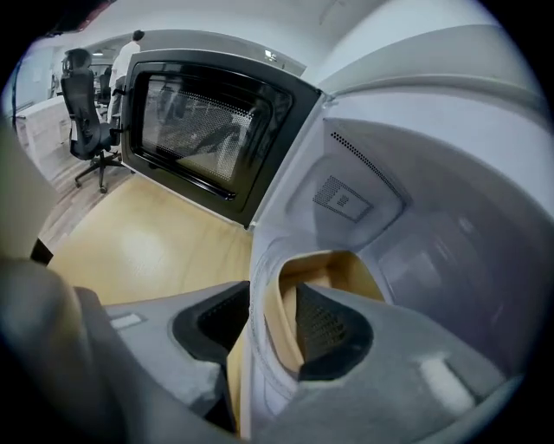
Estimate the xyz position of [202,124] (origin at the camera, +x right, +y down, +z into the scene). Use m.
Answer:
(-0.111, -0.148, 0.161)

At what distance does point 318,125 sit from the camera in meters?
0.138

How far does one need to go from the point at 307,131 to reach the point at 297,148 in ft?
0.087

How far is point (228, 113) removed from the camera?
15.0cm

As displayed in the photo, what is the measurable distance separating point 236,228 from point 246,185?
9.0 cm

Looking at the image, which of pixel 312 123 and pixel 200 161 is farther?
pixel 200 161

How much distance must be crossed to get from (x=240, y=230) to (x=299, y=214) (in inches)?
4.72

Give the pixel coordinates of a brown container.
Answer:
(285, 278)

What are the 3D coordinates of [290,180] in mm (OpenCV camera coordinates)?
(24, -60, 193)

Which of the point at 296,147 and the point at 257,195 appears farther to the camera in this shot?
the point at 257,195

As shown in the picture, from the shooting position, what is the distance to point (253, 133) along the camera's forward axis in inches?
6.44

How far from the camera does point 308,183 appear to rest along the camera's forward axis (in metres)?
0.205

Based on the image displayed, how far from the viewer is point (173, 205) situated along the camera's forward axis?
0.707ft

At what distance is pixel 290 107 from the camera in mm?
132

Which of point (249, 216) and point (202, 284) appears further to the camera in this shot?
point (249, 216)

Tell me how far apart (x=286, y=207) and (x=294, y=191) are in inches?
1.31

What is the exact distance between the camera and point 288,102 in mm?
128

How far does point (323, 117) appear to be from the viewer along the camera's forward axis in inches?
5.16
